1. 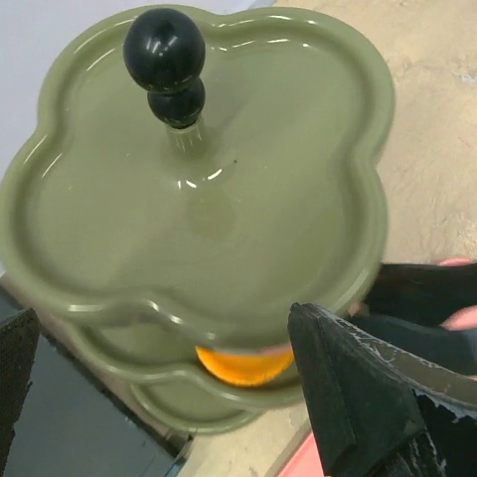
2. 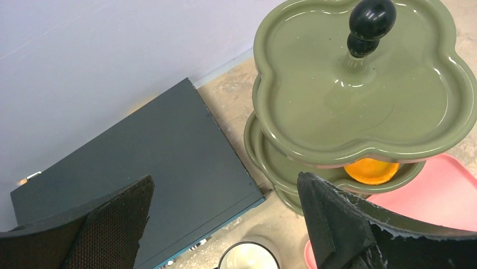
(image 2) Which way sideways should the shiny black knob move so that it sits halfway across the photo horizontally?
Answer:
left
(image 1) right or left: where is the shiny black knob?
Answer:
left
